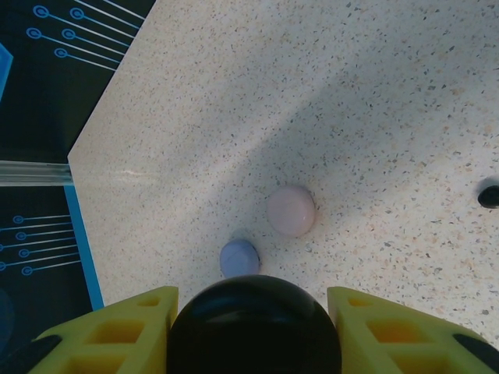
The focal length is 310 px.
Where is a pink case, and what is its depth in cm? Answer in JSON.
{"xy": [291, 210], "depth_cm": 28.1}
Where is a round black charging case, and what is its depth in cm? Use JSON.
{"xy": [253, 331], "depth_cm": 7.7}
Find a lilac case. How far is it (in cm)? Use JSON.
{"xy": [239, 257], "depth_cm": 32.2}
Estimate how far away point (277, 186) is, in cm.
31.4
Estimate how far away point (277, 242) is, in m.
0.314
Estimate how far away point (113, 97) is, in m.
0.537
